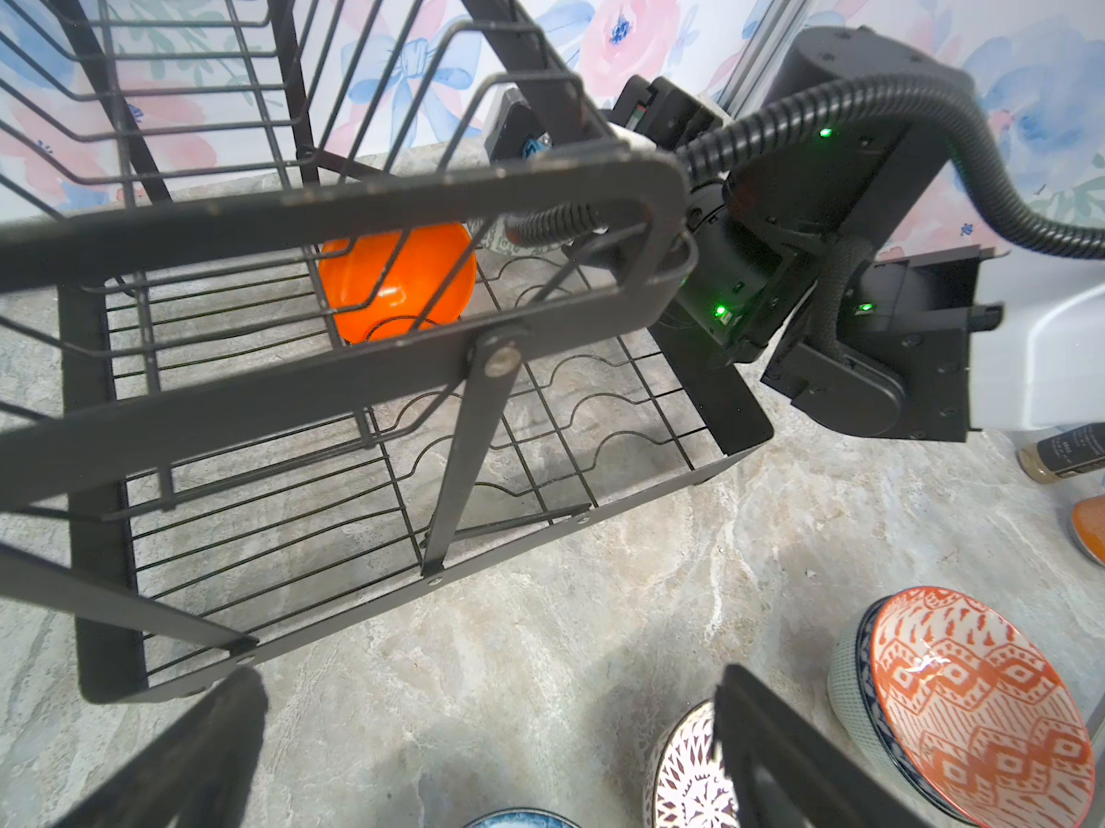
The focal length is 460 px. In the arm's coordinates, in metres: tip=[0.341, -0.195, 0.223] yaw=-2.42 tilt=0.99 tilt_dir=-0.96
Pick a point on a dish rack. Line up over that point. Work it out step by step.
Dish rack: pixel (103, 415)
Spot straight below the gripper: (426, 702)
Offset right in the picture ≈ -0.062 m
Offset up in the picture ≈ 0.031 m
Picture right, in the arm's axes = (cos(yaw), sin(yaw)) = (cos(-2.42), sin(-2.42)) = (-0.751, -0.661)
Picture up, in the arm's axes = (-sin(yaw), cos(yaw)) = (0.661, -0.751)
Move = offset right × picture right + offset up × picture up = -0.062 × (-0.751, -0.661) + 0.031 × (0.661, -0.751) = (0.067, 0.018) m
Goal = tip + move = (0.341, -0.195) + (0.067, 0.018) = (0.408, -0.177) m
Length of the move = √(0.067² + 0.018²) = 0.069 m
Lined up before moving (within 0.02 m)? 0.069 ≥ 0.02, so no
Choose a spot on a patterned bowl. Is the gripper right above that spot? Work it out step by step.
Patterned bowl: pixel (982, 717)
Spot straight below the gripper: (426, 702)
Offset right in the picture ≈ 0.346 m
Offset up in the picture ≈ -0.011 m
Picture right, in the arm's axes = (cos(yaw), sin(yaw)) = (cos(-2.42), sin(-2.42)) = (-0.751, -0.661)
Picture up, in the arm's axes = (-sin(yaw), cos(yaw)) = (0.661, -0.751)
Move = offset right × picture right + offset up × picture up = 0.346 × (-0.751, -0.661) + (-0.011) × (0.661, -0.751) = (-0.267, -0.220) m
Goal = tip + move = (0.341, -0.195) + (-0.267, -0.220) = (0.074, -0.415) m
Length of the move = √((-0.267)² + (-0.220)²) = 0.346 m
Lined up (within 0.02 m)? 0.346 ≥ 0.02, so no
